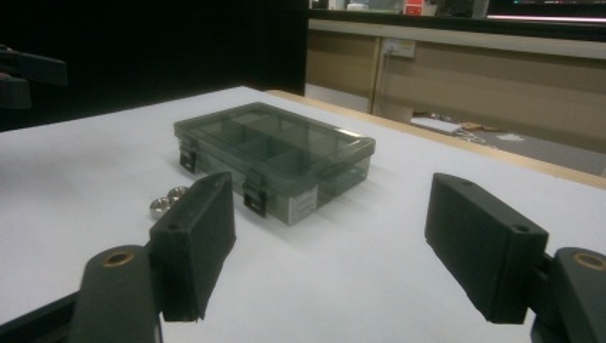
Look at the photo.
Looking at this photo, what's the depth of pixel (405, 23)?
Pixel (405, 23) sits about 1575 millimetres away.

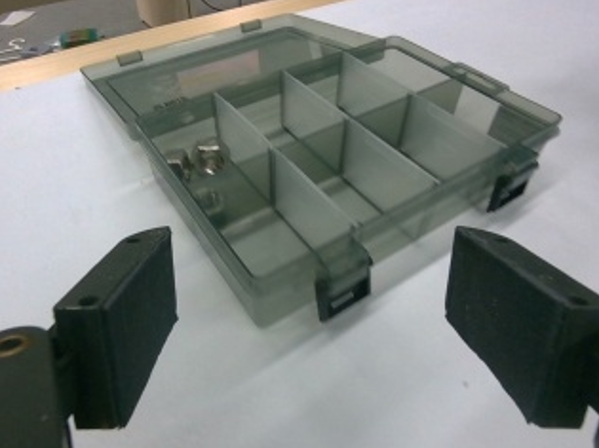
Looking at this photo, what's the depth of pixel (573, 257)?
Pixel (573, 257) sits about 217 millimetres away.

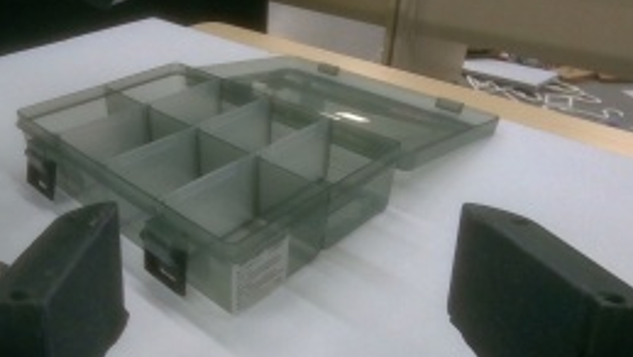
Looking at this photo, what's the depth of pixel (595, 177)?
Pixel (595, 177) sits about 363 millimetres away.

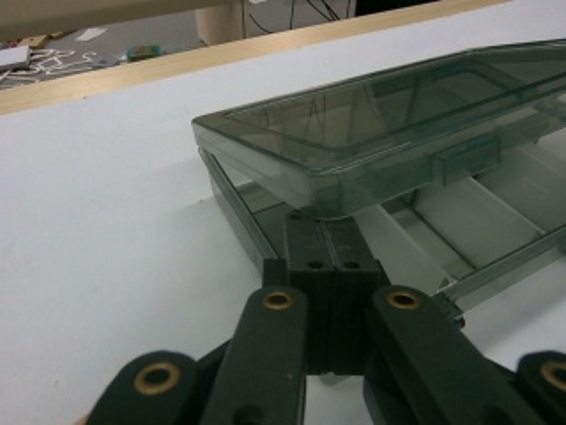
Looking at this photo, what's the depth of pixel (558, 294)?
Pixel (558, 294) sits about 176 millimetres away.

